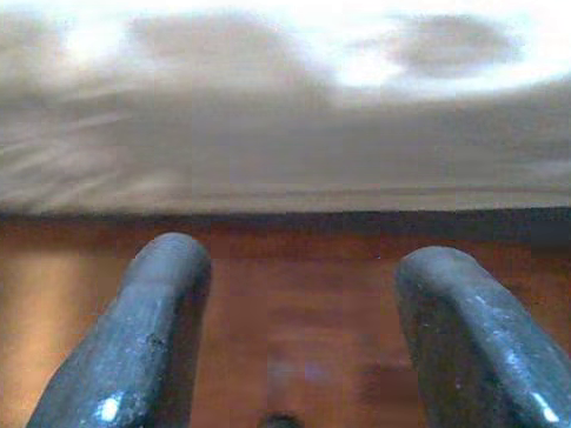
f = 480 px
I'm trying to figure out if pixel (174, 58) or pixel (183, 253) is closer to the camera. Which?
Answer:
That's pixel (183, 253).
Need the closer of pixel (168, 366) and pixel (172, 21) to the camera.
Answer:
Pixel (168, 366) is the nearer one.
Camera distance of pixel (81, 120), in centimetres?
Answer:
Somewhere near 35.3 cm.
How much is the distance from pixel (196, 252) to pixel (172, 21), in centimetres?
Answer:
Close to 25.2 cm.
